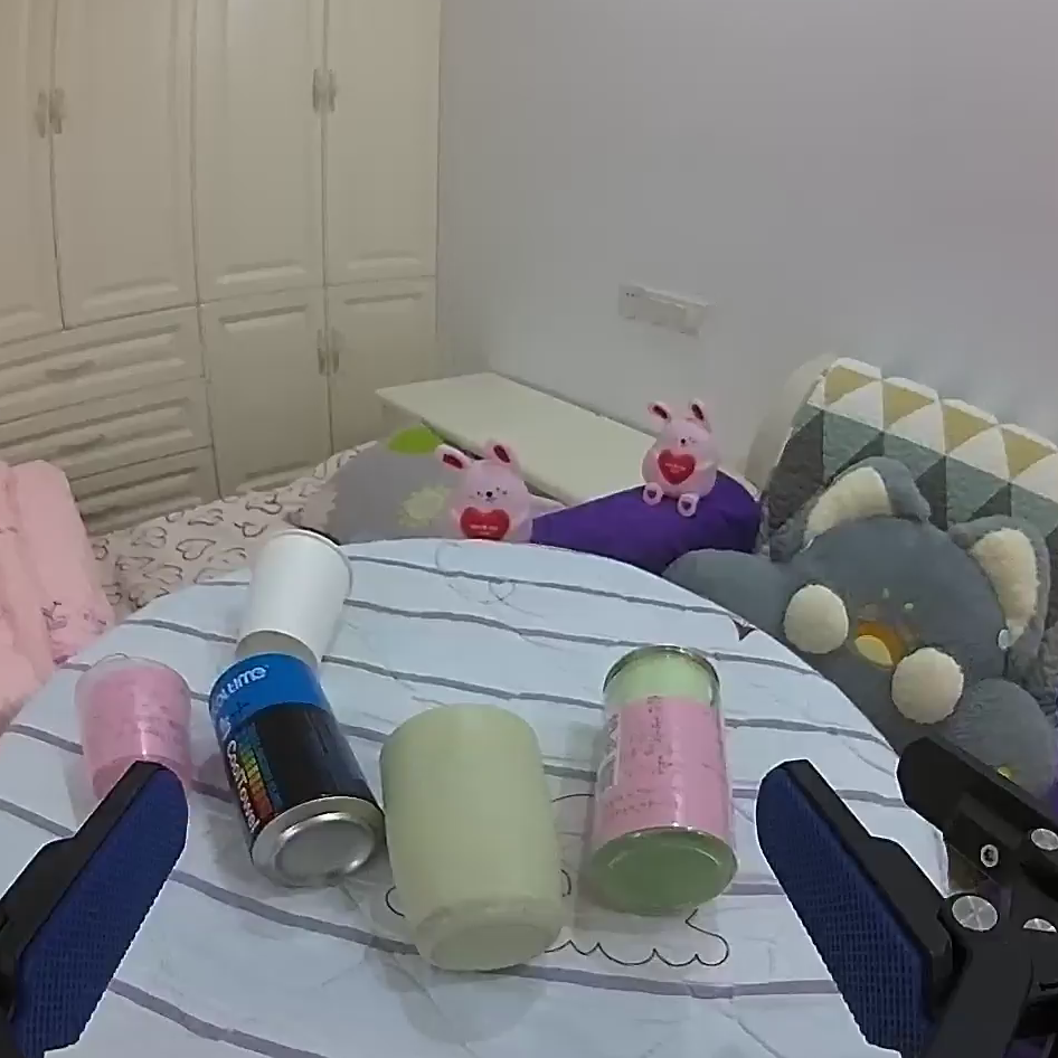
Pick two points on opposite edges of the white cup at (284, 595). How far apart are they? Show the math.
Real span ≈ 6.3 cm
Endpoints: (247, 590), (343, 603)
Span in the image = sqrt((343 - 247)^2 + (603 - 590)^2) = 97 px
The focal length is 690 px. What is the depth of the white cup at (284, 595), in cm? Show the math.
Depth = focal length * real span / span in the image = 690 * 6.3 / 97 = 44.8 cm
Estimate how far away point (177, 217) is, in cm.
158.4
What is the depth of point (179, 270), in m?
1.661
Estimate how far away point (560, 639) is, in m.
0.473
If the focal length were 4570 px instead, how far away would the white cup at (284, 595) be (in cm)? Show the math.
Depth = focal length * real span / span in the image = 4570 * 6.3 / 97 = 296.8 cm
